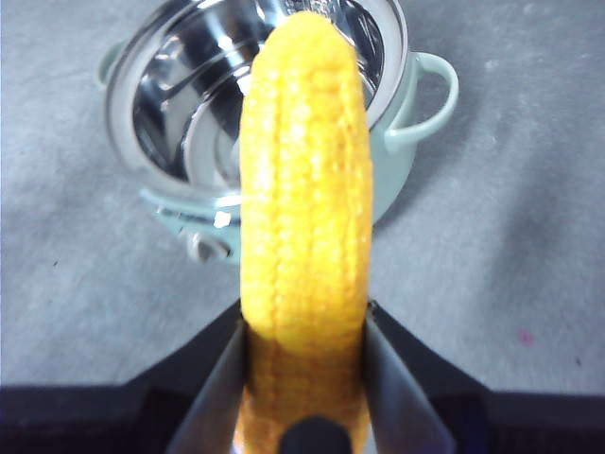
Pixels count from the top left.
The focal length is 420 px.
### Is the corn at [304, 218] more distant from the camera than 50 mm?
yep

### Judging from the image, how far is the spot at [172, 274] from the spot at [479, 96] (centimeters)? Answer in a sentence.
The Euclidean distance from the spot at [172, 274] to the spot at [479, 96] measures 34.4 cm.

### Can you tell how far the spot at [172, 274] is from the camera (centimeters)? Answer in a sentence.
The camera sees the spot at [172, 274] at a depth of 41.4 cm.

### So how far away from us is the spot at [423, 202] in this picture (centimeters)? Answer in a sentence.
The camera is separated from the spot at [423, 202] by 38.2 cm.

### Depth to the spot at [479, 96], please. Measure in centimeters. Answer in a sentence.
The camera sees the spot at [479, 96] at a depth of 41.5 cm.

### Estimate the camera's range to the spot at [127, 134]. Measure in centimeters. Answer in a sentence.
The distance between the lens and the spot at [127, 134] is 32.8 cm.

